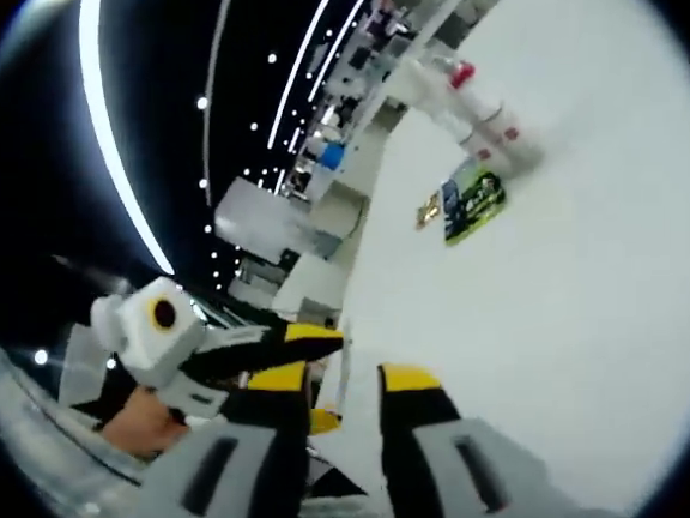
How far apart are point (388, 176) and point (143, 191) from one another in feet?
10.247

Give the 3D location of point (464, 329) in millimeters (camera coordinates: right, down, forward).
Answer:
(128, 76, 241)

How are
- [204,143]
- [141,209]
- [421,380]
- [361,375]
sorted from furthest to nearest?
[204,143], [141,209], [361,375], [421,380]

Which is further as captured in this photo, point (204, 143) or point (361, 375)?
point (204, 143)

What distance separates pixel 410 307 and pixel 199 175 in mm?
4218

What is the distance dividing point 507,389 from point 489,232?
0.178 meters

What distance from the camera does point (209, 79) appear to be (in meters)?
1.993

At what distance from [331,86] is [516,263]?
5750 mm

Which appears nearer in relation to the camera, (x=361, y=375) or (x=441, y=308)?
(x=441, y=308)

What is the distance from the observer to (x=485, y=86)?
182mm

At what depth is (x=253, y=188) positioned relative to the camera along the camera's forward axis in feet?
15.132

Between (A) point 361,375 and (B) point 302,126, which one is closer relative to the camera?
(A) point 361,375

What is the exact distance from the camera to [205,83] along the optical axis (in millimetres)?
2078

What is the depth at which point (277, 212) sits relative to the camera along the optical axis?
15.115 feet

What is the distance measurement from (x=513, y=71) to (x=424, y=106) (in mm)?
270

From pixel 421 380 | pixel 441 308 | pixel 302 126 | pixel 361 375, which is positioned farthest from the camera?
pixel 302 126

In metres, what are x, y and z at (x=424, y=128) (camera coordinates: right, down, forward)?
(0.225, -0.365, 0.614)

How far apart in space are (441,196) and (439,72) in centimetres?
23.1

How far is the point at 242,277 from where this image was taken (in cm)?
519.4

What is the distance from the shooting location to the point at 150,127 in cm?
185.7

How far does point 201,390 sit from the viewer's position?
134 millimetres

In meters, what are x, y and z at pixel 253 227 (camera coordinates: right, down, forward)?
(-1.699, -0.585, 4.419)

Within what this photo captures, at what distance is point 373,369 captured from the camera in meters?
0.375
